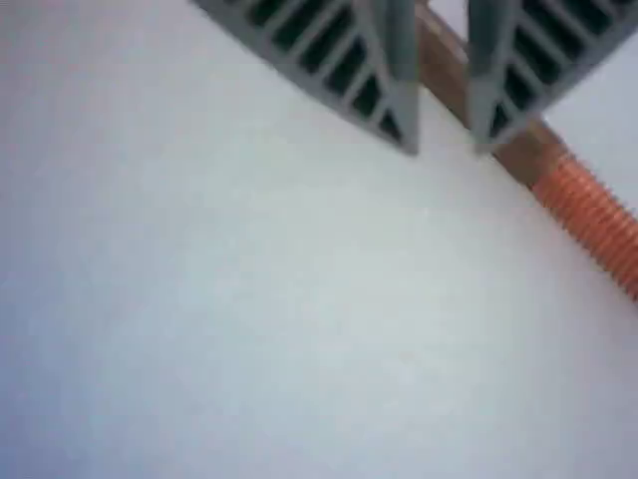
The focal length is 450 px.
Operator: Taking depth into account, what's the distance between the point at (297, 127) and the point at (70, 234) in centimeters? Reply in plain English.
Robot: The distance from the point at (297, 127) to the point at (70, 234) is 10.3 centimeters.
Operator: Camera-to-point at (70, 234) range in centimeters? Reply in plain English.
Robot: The range from the camera to the point at (70, 234) is 18.4 centimeters.
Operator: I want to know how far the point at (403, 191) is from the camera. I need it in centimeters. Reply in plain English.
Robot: The distance between the lens and the point at (403, 191) is 17.3 centimeters.
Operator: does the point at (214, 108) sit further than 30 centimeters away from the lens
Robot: no
